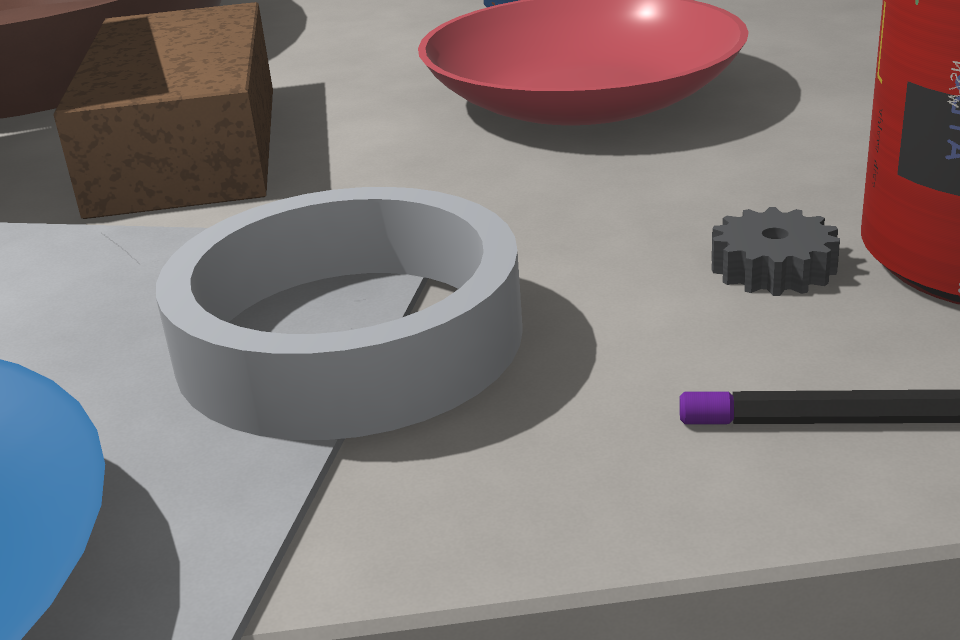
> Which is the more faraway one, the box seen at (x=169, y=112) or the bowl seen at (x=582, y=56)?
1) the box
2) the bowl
2)
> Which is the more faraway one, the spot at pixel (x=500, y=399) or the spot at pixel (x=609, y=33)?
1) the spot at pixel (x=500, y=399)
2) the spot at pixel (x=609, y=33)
2)
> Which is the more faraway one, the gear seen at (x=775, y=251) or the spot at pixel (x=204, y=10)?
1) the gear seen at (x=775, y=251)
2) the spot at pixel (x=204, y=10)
2)
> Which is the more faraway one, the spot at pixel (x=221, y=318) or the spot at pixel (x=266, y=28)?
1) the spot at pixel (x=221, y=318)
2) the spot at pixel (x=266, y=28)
2)
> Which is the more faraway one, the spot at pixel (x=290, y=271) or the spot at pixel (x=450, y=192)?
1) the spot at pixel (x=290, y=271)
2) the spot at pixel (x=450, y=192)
2)
